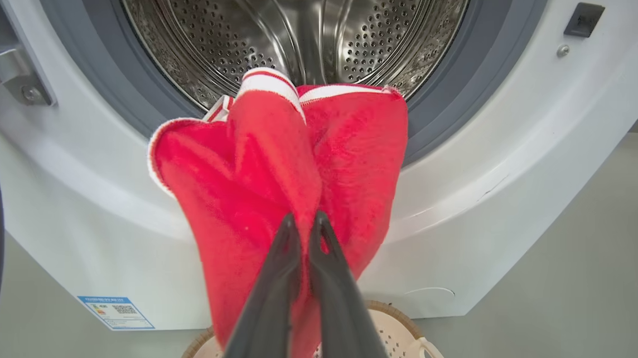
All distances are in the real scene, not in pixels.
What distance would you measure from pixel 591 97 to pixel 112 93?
35.1cm

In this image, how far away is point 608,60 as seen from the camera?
0.186 meters

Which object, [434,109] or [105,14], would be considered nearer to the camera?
[105,14]

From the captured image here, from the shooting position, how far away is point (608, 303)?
486 millimetres

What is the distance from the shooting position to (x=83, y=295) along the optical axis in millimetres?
309

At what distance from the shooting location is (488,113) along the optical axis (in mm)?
219

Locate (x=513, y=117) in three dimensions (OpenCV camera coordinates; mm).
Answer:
(160, -50, 222)

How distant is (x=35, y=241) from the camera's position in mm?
235

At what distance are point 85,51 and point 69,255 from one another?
0.677 ft

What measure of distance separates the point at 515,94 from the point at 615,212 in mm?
781

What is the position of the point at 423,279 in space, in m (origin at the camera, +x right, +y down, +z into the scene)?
(0.135, 0.131, 0.359)

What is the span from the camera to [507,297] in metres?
0.488

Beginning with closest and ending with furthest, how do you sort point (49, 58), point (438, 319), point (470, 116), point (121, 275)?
point (49, 58) < point (470, 116) < point (121, 275) < point (438, 319)

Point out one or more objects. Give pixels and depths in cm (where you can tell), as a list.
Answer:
- basket [397, 333]: 33.9 cm
- red garment [268, 166]
- steel drum [302, 26]

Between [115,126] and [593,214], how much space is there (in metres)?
0.969

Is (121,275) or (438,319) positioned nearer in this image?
(121,275)

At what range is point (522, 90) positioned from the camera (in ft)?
0.679

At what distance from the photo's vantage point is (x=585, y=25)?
0.177m
